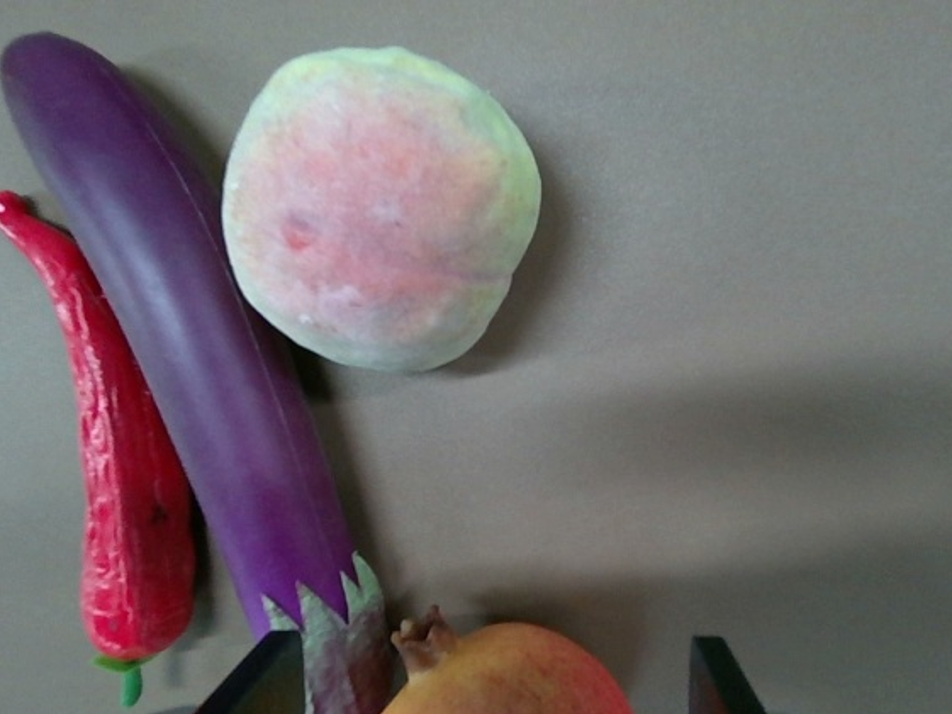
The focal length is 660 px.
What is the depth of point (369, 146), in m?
0.136
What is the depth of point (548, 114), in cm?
19.4
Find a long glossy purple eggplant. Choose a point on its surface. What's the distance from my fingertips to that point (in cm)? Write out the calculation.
Where the fingertips would meet: pixel (502, 648), depth: about 16.4 cm
Long glossy purple eggplant: pixel (140, 204), depth: about 17.7 cm
Ahead = object depth - fingertip depth = 17.7 - 16.4 = 1.3 cm
Right of the fingertips: about -9.9 cm
Down from the fingertips: about -11.6 cm
Distance = sqrt(ahead^2 + right^2 + down^2) = sqrt(1.3^2 + (-9.9)^2 + (-11.6)^2) = 15.3 cm
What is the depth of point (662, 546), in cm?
20.6
